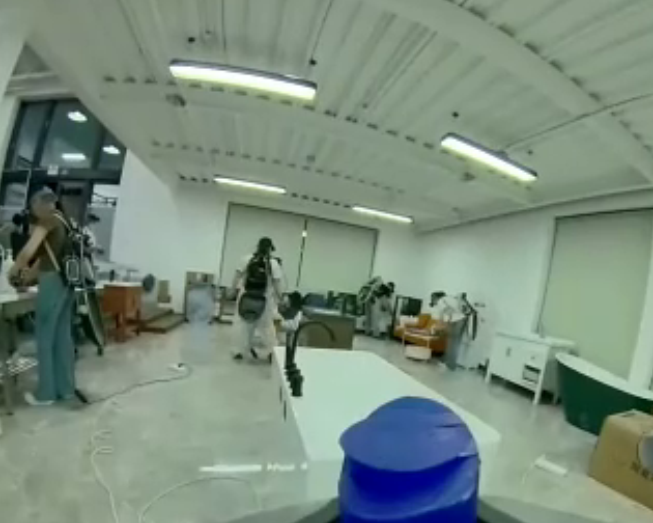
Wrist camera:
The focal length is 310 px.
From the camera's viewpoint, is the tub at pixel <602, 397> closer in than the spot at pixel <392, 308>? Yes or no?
yes
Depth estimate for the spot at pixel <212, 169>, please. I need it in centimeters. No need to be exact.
about 543 centimeters
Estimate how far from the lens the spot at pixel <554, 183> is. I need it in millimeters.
about 3594 millimeters
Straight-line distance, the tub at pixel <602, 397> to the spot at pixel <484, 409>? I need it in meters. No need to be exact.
about 1.22 meters
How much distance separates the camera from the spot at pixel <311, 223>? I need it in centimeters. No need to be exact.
about 645 centimeters
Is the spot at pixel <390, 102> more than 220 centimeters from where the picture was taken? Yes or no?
yes
